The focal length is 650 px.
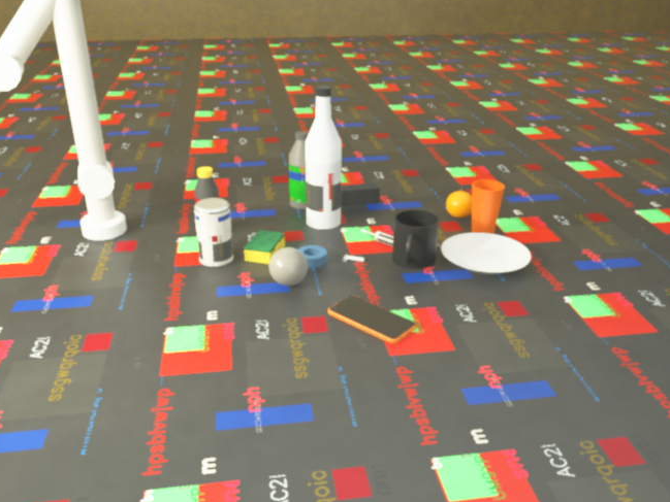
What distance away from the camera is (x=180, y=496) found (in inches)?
30.03

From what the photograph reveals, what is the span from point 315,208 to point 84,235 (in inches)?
19.43

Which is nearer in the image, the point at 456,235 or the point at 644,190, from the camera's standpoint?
the point at 456,235

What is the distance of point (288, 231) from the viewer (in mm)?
1420

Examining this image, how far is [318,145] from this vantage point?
1349 mm

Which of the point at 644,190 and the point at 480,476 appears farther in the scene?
the point at 644,190

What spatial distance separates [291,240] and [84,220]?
0.442 m

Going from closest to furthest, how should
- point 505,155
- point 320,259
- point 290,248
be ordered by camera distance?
point 290,248 < point 320,259 < point 505,155

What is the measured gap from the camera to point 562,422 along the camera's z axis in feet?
2.889

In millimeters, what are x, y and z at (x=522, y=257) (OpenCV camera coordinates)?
(369, 12, 1280)

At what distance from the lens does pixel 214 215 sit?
47.92 inches

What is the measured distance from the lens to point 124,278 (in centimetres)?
122.7

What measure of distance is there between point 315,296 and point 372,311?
0.388 ft

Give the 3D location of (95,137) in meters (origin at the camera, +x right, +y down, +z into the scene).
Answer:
(-0.476, -0.226, 1.296)

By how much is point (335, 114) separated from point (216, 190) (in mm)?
1019

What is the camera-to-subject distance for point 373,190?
5.073 feet

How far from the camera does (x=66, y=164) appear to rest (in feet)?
5.909

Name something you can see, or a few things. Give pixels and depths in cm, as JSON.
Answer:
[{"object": "mug", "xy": [415, 240], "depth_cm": 124.0}, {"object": "block", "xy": [359, 194], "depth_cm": 154.3}, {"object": "can", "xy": [214, 232], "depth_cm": 123.2}]
